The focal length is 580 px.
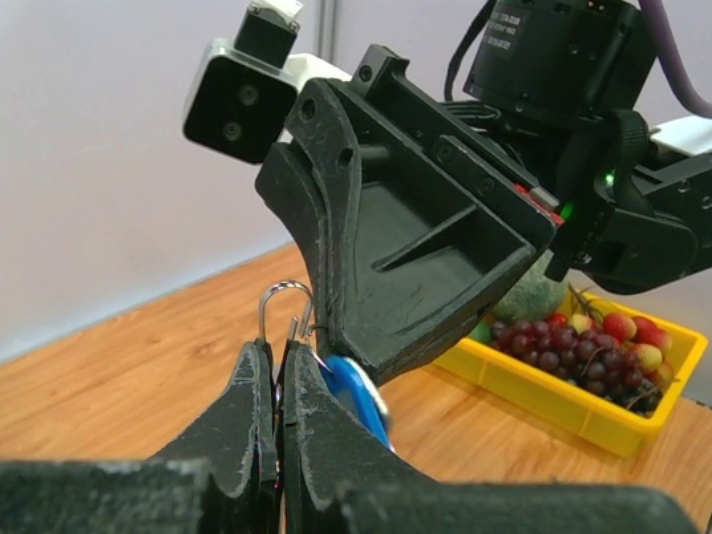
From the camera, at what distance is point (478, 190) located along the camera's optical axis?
0.638 ft

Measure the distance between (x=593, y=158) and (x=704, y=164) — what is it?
0.06 m

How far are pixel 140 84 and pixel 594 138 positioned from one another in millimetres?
639

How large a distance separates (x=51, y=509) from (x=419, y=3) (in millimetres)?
959

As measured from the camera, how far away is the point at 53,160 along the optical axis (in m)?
0.67

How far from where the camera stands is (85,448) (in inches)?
22.05

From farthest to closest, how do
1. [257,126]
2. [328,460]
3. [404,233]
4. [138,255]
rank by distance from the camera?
[138,255]
[257,126]
[404,233]
[328,460]

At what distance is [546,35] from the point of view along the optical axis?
247 mm

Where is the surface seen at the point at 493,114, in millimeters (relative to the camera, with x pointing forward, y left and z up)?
(258, -58, 65)

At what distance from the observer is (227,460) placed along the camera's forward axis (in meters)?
0.07

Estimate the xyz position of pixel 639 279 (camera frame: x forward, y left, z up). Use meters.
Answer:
(0.290, -0.133, -0.006)

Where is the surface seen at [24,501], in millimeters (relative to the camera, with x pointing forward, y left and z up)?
(31, 19, -14)

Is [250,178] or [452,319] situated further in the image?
[250,178]

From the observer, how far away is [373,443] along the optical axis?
8.6 cm

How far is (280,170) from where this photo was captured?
0.22 m

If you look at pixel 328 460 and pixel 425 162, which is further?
pixel 425 162

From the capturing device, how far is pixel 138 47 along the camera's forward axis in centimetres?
72.1

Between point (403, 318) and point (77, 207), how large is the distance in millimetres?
687

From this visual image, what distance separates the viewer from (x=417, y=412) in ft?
2.23

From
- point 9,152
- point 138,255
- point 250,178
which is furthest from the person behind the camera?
point 250,178

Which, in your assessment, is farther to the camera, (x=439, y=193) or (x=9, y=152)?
(x=9, y=152)

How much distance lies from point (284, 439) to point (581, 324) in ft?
2.42

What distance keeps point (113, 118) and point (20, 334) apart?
1.014 ft
